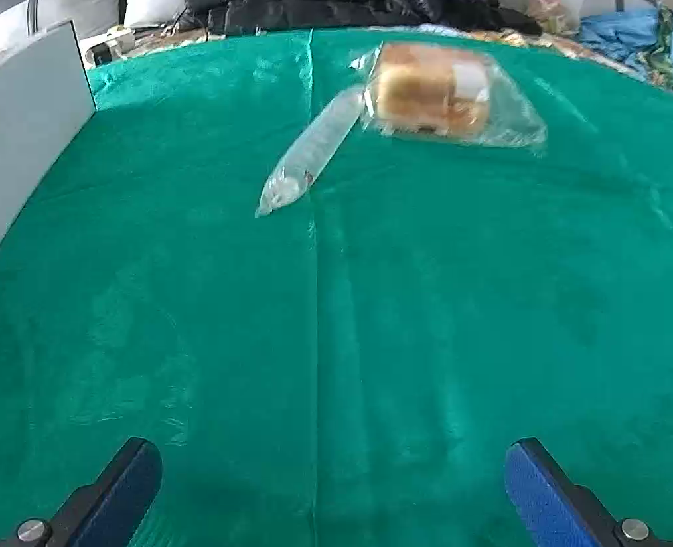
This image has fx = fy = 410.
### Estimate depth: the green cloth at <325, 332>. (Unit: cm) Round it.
The camera is 15cm from the green cloth at <325, 332>.

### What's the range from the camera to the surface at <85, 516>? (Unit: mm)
I'd estimate 64mm.

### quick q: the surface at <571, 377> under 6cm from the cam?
no

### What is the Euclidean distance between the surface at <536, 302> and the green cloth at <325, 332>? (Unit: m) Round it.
About 0.09m, straight-line.

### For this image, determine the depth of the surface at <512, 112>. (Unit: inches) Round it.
That's 9in.

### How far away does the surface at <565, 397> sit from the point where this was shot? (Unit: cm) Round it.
Estimated at 13cm.

